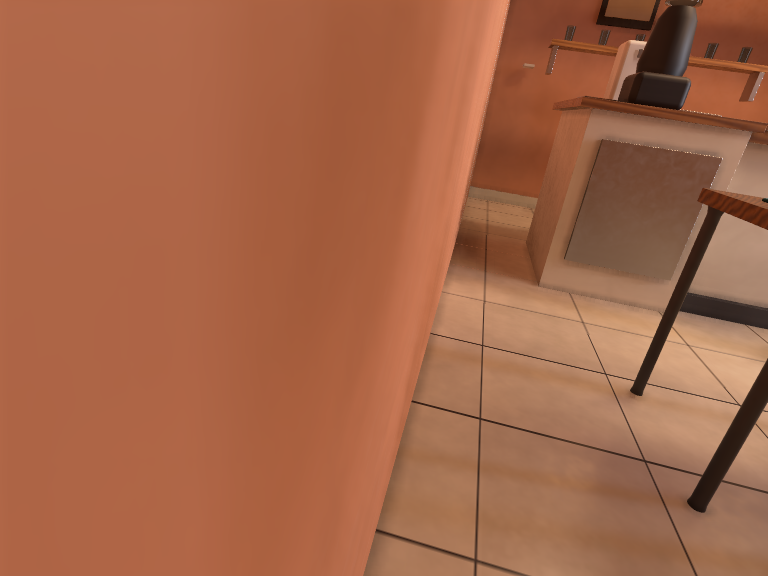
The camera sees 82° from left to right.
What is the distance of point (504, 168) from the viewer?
5.531 meters

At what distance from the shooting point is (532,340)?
2.186 metres

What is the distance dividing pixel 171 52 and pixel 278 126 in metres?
0.046

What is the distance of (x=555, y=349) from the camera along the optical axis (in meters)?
2.132

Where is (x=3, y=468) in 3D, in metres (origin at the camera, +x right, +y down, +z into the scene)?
(-0.053, 0.025, 0.062)

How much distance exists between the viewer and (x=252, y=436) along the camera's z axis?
0.152 m

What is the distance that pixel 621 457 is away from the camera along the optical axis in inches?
58.33

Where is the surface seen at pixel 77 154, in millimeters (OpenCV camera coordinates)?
(-43, -19, 63)

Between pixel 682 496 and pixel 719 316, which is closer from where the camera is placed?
pixel 682 496

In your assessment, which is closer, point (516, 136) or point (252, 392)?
point (252, 392)

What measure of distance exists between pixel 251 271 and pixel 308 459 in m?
0.151

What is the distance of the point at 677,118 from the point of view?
7.884 ft

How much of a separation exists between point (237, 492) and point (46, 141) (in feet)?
0.419

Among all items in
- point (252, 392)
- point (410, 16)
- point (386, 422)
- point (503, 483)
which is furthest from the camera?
point (503, 483)

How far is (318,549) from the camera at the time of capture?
335mm

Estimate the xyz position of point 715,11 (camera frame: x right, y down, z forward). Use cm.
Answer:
(340.2, -283.7, 455.7)

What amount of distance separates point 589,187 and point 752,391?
170.3 cm

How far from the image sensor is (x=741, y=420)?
1.195m

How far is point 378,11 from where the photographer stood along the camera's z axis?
189 millimetres

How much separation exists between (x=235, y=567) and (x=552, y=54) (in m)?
4.782

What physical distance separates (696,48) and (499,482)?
17.957 feet

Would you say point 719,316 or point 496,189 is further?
point 496,189

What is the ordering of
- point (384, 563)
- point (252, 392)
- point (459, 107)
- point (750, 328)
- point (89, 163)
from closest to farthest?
point (89, 163)
point (252, 392)
point (459, 107)
point (384, 563)
point (750, 328)
